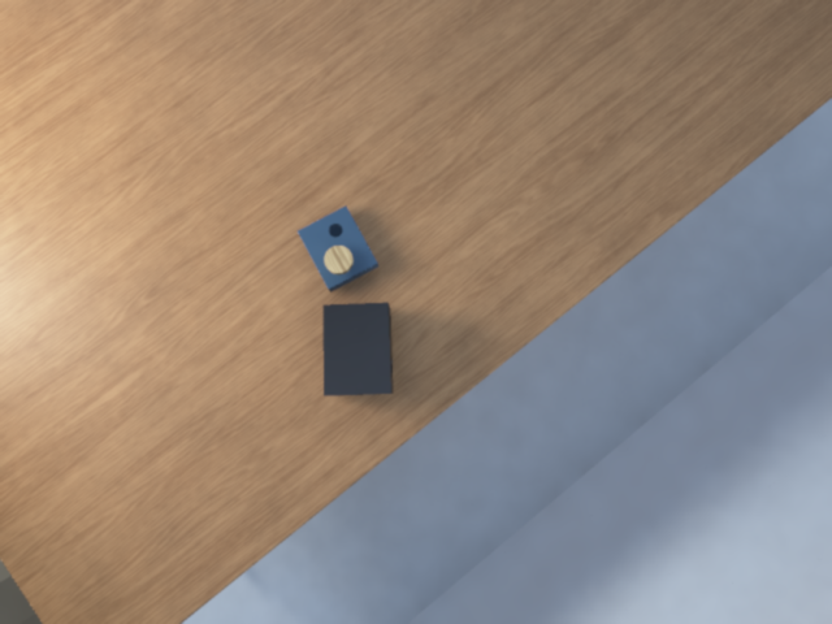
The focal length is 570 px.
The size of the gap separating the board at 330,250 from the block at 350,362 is 20 millimeters.
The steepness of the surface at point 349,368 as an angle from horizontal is 0 deg.
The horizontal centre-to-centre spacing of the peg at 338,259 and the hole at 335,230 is 33 millimeters.
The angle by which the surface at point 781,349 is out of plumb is 0 deg.
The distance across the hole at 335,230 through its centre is 15 millimeters.
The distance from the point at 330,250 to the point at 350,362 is 118 millimeters.
